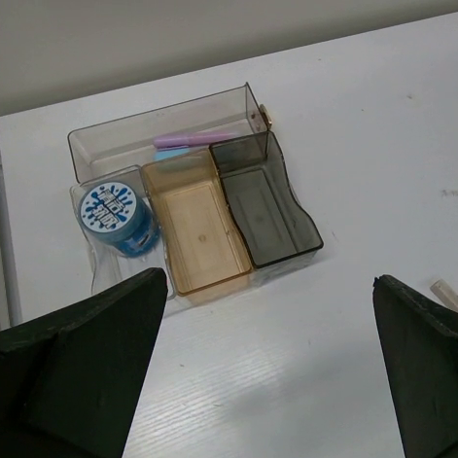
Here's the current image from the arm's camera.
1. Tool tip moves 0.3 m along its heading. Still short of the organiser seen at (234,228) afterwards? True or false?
false
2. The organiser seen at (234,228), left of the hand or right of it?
left
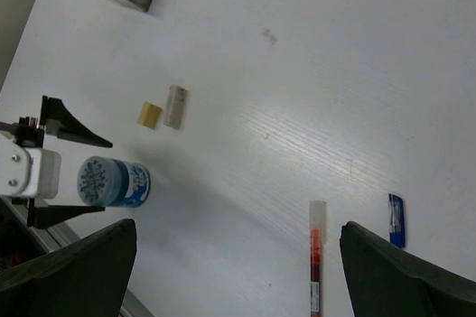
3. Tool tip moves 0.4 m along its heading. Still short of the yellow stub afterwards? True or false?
false
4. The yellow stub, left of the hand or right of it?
left
